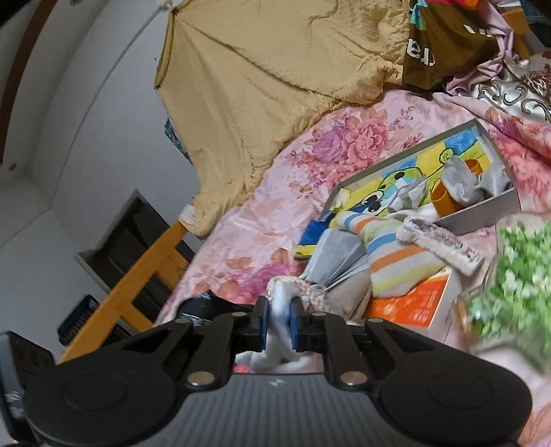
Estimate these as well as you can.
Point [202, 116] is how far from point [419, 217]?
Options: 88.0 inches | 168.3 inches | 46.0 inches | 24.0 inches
46.0 inches
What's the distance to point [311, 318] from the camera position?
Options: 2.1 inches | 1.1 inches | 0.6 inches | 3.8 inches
3.8 inches
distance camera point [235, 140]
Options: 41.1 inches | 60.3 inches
41.1 inches
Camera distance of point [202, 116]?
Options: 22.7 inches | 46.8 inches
46.8 inches
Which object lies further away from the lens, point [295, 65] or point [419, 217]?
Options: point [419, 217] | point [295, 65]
point [295, 65]
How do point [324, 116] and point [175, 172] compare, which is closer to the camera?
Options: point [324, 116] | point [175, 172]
point [324, 116]
